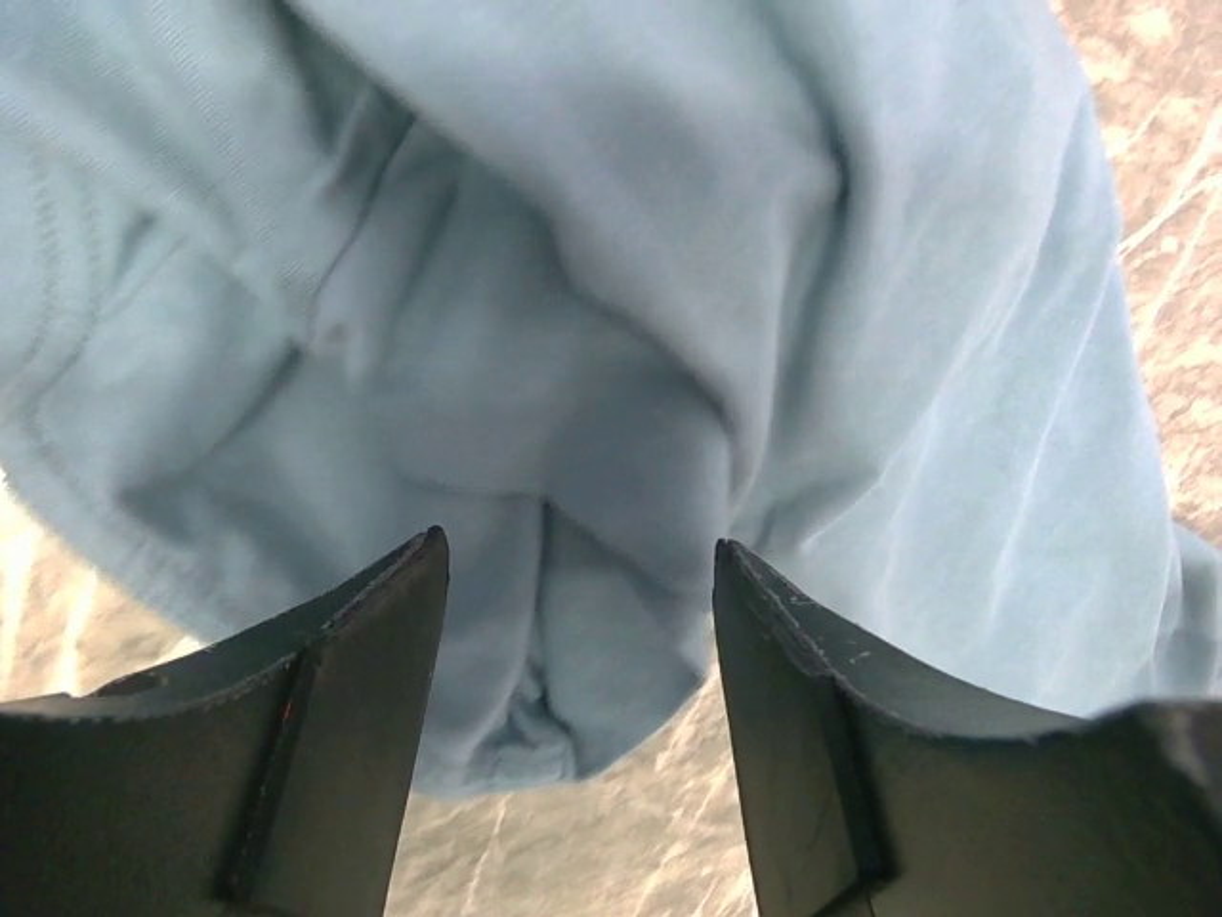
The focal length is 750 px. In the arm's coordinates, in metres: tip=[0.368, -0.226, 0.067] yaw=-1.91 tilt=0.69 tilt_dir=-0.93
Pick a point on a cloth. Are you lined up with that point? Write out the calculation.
Cloth: at (600, 287)
Spot straight below the gripper: (545, 517)
Error right in the picture ≈ 0.002 m
Error up in the picture ≈ 0.053 m
Picture right, in the arm's axes = (cos(yaw), sin(yaw)) = (cos(-1.91), sin(-1.91)) = (-0.333, -0.943)
Picture up, in the arm's axes = (-sin(yaw), cos(yaw)) = (0.943, -0.333)
Move = error right × picture right + error up × picture up = 0.002 × (-0.333, -0.943) + 0.053 × (0.943, -0.333) = (0.049, -0.020) m
New position = tip + move = (0.368, -0.226) + (0.049, -0.020) = (0.417, -0.246) m
Length of the move = √(0.049² + (-0.020)²) = 0.053 m
Lined up (within 0.02 m)? 0.053 ≥ 0.02, so no
